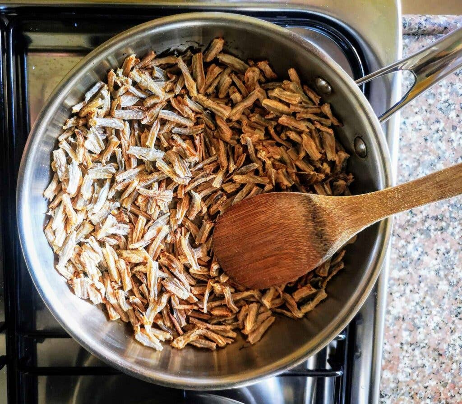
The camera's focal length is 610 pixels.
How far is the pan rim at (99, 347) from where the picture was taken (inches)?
~17.2 inches

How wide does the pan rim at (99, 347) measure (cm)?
~26.4 centimetres

